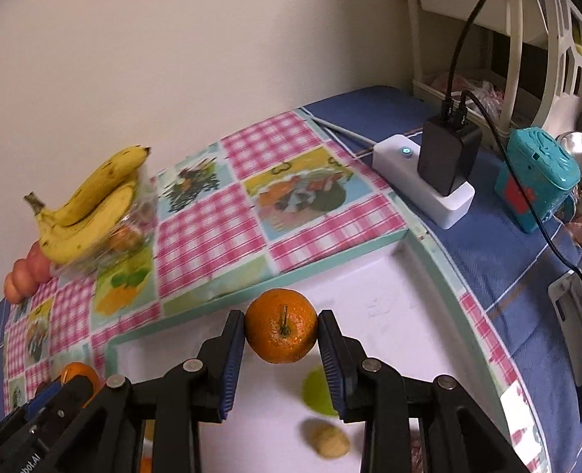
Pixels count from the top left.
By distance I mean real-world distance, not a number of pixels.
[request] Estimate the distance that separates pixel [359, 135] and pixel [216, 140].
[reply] My estimate is 8.9 in.
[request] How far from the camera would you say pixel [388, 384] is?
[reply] About 2.5 in from the camera.
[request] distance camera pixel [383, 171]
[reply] About 10.3 in.
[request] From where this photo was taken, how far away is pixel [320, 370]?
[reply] 5.6 in, roughly.
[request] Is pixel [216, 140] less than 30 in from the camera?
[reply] Yes.
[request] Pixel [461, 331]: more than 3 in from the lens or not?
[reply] Yes.
